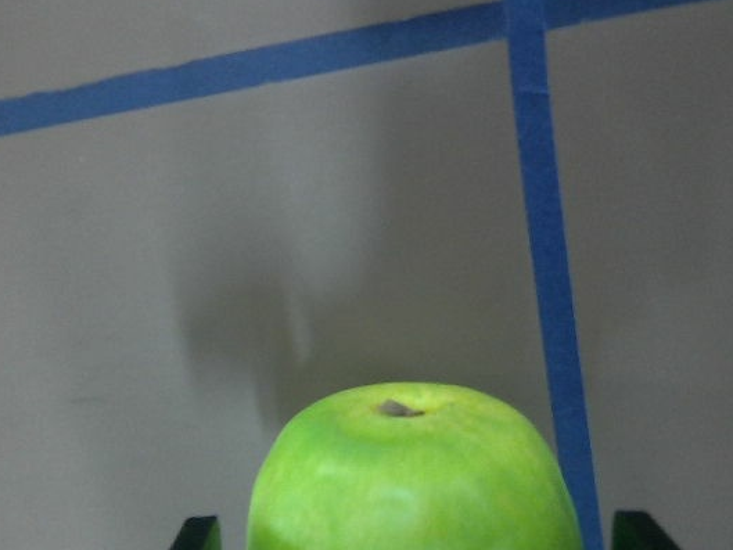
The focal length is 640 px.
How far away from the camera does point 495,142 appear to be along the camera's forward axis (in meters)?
0.19

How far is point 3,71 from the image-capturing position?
19.2cm

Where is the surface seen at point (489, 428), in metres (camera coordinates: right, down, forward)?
(0.033, 0.041, 0.169)

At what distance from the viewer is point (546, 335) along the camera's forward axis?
0.653 feet

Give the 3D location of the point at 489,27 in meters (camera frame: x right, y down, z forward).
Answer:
(0.035, -0.071, 0.187)

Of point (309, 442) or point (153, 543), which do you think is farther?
point (153, 543)

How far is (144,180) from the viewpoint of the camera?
7.77 inches

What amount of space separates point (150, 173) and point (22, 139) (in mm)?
40

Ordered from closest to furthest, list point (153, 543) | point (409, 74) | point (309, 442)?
1. point (309, 442)
2. point (409, 74)
3. point (153, 543)

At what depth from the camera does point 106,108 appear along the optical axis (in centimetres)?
19.2

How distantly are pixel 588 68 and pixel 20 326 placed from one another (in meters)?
0.19

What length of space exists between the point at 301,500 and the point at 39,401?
104mm

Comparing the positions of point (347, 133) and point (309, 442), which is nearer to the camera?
point (309, 442)

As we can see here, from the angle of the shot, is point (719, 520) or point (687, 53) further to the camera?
point (719, 520)

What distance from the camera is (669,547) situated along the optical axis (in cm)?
12.4

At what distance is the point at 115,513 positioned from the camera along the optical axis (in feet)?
0.69

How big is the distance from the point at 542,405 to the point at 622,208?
0.215 feet

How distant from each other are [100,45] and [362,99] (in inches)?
3.09

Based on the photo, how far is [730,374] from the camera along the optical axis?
0.20 meters

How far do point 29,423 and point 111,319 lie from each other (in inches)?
1.81

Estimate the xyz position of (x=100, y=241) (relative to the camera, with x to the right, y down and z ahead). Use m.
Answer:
(-0.082, -0.010, 0.199)

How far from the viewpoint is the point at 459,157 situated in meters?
0.19

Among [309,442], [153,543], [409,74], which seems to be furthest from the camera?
[153,543]
